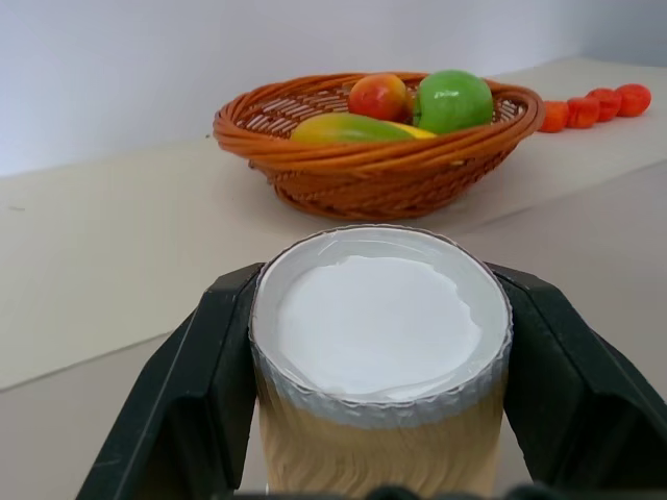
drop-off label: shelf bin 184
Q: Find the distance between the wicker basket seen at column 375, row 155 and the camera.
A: 25.3 cm.
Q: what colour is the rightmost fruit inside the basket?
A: green
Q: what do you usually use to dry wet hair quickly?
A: a hair dryer
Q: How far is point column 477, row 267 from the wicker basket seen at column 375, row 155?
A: 17.9 cm.
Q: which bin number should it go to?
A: bin 184
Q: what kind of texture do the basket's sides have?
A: woven wicker
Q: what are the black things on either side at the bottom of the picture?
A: gripper fingers
